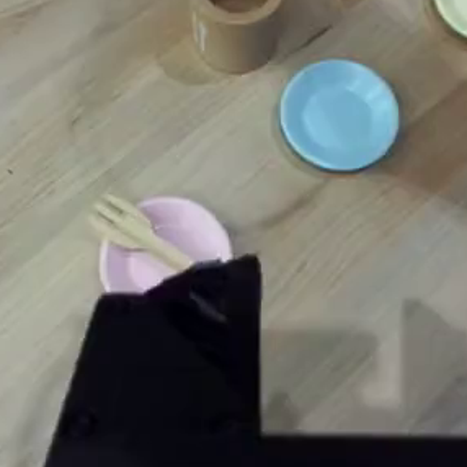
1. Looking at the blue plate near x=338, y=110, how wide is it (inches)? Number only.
3.0
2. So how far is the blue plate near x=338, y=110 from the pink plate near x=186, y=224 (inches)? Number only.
5.1
